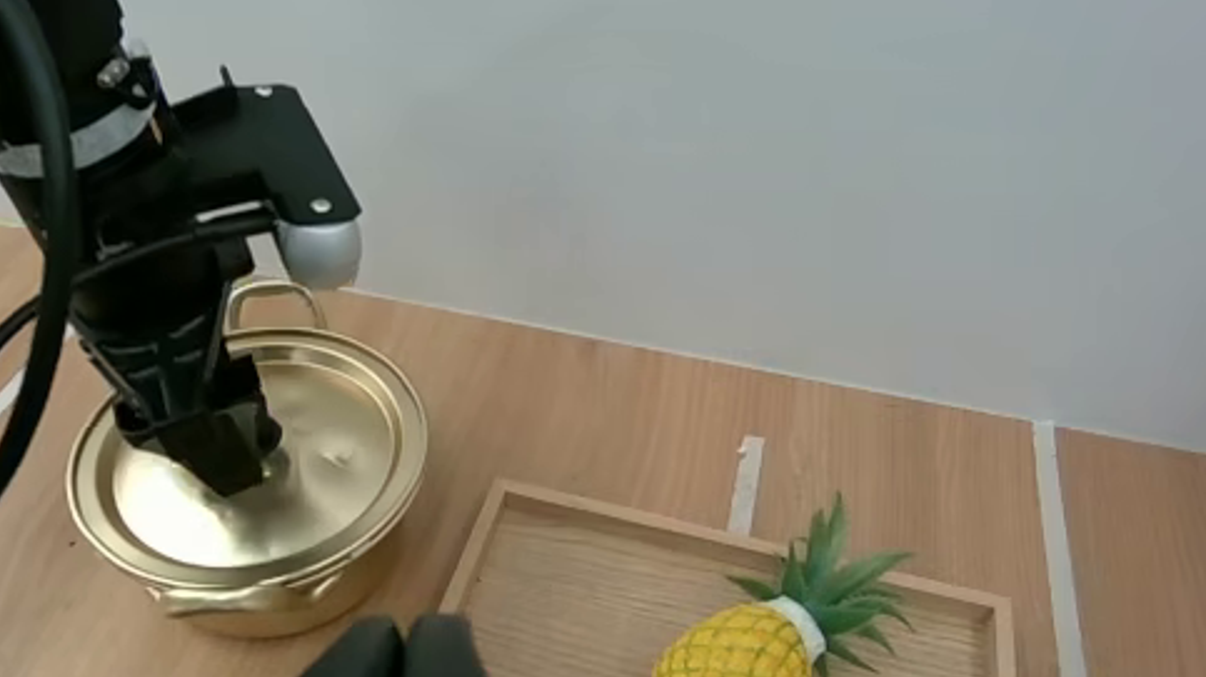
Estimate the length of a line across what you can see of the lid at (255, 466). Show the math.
True size ≈ 16.3 cm
Edge pixels: (98, 547), (411, 387)
Size in pixels = √((411 − 98)² + (547 − 387)²) = 352 px
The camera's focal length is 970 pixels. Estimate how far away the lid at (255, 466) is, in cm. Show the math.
Distance = focal length × true size ÷ size in pixels = 970 × 16.3 ÷ 352 = 44.9 cm
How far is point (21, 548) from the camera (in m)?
0.516
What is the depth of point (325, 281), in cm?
35.1
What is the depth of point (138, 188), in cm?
33.4
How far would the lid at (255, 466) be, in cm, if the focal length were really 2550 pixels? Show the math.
Distance = focal length × true size ÷ size in pixels = 2550 × 16.3 ÷ 352 = 118.1 cm
